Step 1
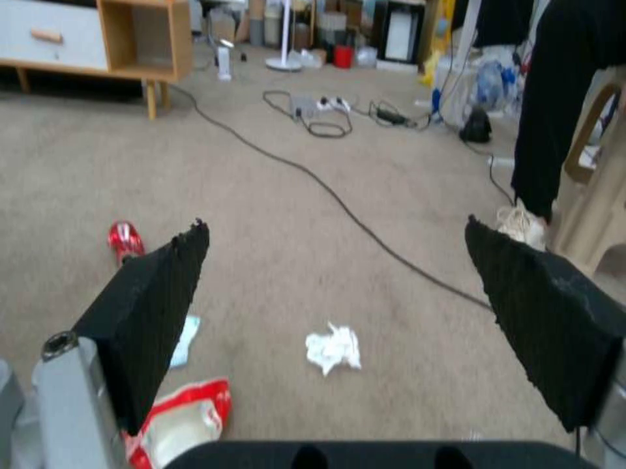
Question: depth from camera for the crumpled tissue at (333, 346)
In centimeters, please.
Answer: 62.7

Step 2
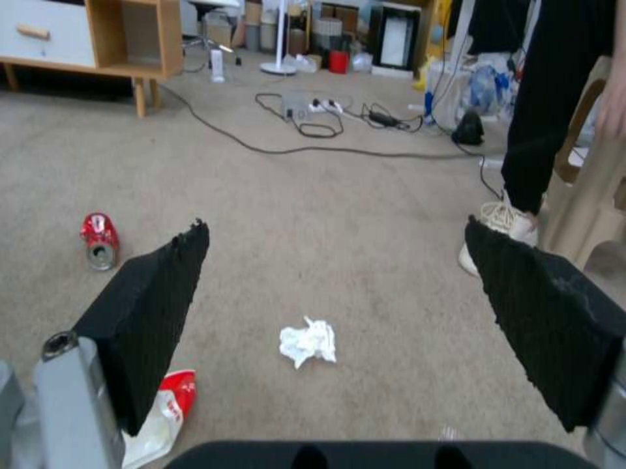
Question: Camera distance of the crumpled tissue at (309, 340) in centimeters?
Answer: 60.2

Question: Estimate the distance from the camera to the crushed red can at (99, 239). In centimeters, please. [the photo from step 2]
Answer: 69.3

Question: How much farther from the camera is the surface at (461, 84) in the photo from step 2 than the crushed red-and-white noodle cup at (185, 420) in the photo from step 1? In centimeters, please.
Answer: 144.2

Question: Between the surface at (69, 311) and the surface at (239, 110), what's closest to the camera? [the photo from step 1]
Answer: surface at (69, 311)

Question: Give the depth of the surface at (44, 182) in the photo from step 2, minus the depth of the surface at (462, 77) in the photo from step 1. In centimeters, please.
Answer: -92.6

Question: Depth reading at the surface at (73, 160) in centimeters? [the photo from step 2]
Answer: 109.1

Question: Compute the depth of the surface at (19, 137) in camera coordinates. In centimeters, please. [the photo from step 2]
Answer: 118.6

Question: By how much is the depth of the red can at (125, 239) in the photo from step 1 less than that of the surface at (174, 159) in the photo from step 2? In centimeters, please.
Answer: 43.7

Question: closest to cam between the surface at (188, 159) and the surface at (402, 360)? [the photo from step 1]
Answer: surface at (402, 360)

